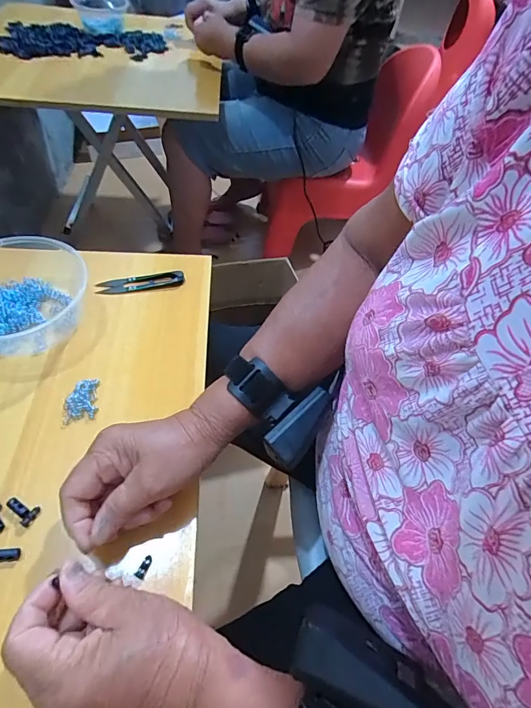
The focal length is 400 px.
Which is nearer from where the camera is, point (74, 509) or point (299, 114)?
point (74, 509)

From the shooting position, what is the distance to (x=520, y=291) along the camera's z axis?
17.4 centimetres

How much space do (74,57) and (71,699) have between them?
3.658 ft

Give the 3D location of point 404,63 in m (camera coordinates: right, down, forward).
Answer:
(0.358, -0.750, 1.033)

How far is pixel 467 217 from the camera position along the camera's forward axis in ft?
0.674

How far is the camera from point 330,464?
1.124ft

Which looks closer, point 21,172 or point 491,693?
point 491,693

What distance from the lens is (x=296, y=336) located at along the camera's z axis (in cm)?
32.5

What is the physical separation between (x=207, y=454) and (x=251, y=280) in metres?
0.700

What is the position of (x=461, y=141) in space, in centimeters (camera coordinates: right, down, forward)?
(10.9, -11.8, 22.2)

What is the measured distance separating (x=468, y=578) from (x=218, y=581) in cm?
64.5

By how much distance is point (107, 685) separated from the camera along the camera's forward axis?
0.221m

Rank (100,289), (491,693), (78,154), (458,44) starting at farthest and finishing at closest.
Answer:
(458,44)
(78,154)
(100,289)
(491,693)

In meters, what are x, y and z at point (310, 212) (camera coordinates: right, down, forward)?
(0.125, -0.391, 1.103)

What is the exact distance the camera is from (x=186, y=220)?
126.6 centimetres

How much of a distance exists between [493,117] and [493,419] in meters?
0.144

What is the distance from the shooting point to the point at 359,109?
0.942 m

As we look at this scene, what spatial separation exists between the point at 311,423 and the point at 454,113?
0.234 metres

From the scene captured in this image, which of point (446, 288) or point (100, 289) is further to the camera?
point (100, 289)

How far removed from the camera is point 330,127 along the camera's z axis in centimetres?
93.5

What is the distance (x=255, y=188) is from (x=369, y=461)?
1.311 meters

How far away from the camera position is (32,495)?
0.332m

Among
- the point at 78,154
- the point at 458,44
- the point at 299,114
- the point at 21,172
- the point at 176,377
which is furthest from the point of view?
the point at 458,44
